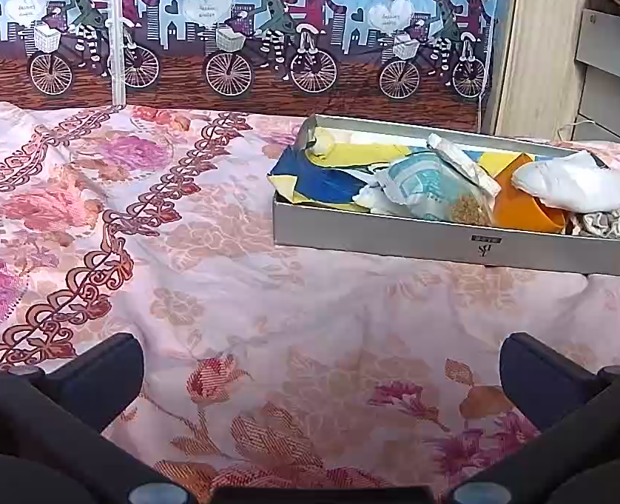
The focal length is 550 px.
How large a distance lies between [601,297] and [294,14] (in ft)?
2.930

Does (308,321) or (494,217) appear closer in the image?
(308,321)

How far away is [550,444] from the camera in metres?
0.074

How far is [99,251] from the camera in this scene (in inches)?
15.23

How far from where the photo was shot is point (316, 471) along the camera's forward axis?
9.74 inches

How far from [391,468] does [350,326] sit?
0.115 metres

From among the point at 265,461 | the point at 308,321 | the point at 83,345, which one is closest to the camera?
the point at 265,461

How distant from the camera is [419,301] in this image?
14.98 inches

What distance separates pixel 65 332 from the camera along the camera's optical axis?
30.5cm

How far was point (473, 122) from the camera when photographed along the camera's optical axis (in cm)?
127.6

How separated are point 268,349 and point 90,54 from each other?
96.2cm

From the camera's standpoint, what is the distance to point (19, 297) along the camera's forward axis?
1.064 feet

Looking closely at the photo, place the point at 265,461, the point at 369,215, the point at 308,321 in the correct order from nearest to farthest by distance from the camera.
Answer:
the point at 265,461 → the point at 308,321 → the point at 369,215

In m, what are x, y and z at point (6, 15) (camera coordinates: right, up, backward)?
(-0.657, 0.489, -0.976)

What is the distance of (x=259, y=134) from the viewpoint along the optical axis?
660 millimetres

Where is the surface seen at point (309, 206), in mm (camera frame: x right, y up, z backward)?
(0, 35, -428)

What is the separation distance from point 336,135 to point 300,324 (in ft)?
1.169

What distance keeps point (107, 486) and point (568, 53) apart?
139.9 centimetres

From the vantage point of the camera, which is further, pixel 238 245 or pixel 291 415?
pixel 238 245

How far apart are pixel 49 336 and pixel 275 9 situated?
936 mm

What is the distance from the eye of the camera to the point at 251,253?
1.373 feet

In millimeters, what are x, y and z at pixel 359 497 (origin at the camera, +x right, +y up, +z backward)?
(6, -31, -66)

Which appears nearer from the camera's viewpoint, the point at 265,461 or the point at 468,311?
the point at 265,461
